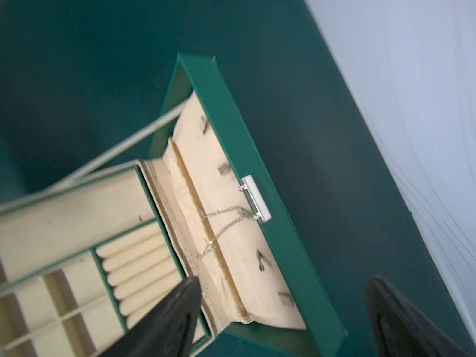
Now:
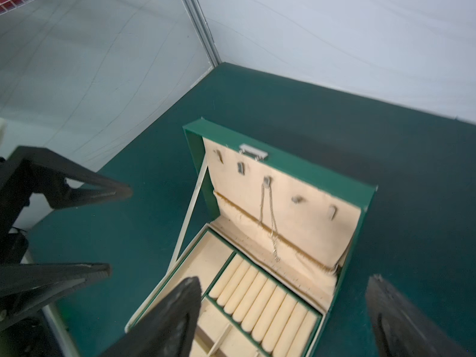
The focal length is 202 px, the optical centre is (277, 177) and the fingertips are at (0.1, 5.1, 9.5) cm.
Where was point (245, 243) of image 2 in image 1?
[174, 215]
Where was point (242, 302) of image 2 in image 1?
[134, 280]
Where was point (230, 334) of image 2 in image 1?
[100, 304]
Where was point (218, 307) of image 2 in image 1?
[100, 270]
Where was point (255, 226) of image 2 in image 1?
[196, 214]
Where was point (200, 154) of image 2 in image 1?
[180, 95]
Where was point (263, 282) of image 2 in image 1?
[170, 271]
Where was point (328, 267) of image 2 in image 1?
[244, 308]
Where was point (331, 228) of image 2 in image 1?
[273, 298]
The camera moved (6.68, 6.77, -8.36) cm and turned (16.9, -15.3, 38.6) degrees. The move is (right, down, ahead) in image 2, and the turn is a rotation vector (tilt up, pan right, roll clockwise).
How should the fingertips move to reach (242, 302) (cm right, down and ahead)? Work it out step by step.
Match in image 1: (134, 280)
Lens distortion: small
With the camera's turn undone = (134, 280) rotated by (-16.9, 15.3, -38.6) degrees = (299, 419)
Parallax in y = 419 − 302 = 117 px
Pixels from centre = 419 − 177 = 242 px
Depth = (focal length × move down − pixels from centre × move ahead) / parallax = (202 × 6.77 − 242 × (-8.36)) / 117 = (1367.54 − (-2023.12)) / 117 = 3390.66 / 117 = 29.0 cm
Right of the camera ≈ -5.0 cm
Down from the camera ≈ 16.7 cm
From the fingertips = (right, down, depth) − fingertips = (-5.0, 16.7, 29.0) − (0.1, 5.1, 9.5) = (-5.1, 11.6, 19.5) cm
Would the fingertips close on that exact spot? no
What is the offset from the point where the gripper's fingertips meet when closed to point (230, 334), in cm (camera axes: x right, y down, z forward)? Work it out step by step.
Match in image 1: (100, 304)
Lens distortion: small
With the camera's turn undone = (100, 304) rotated by (-16.9, 15.3, -38.6) degrees = (286, 471)
Parallax in y = 471 − 334 = 137 px
Pixels from centre = 471 − 177 = 294 px
Depth = (focal length × move down − pixels from centre × move ahead) / parallax = (202 × 6.77 − 294 × (-8.36)) / 137 = (1367.54 − (-2457.84)) / 137 = 3825.38 / 137 = 27.9 cm
Right of the camera ≈ -6.5 cm
Down from the camera ≈ 20.3 cm
From the fingertips = (right, down, depth) − fingertips = (-6.5, 20.3, 27.9) − (0.1, 5.1, 9.5) = (-6.6, 15.2, 18.4) cm
Would the fingertips close on that exact spot? no
